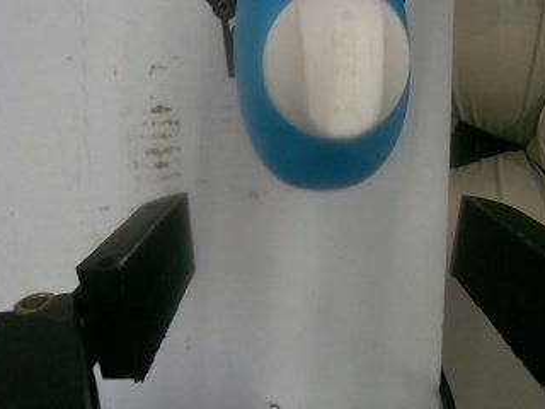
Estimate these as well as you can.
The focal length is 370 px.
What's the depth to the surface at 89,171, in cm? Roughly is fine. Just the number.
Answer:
31
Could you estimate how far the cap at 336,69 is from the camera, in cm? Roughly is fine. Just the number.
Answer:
7
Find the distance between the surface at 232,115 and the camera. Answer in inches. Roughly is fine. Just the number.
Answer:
12
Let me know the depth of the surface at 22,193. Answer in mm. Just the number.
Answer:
315
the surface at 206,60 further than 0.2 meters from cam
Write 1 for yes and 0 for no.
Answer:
1
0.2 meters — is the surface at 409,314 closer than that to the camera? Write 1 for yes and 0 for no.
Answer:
0
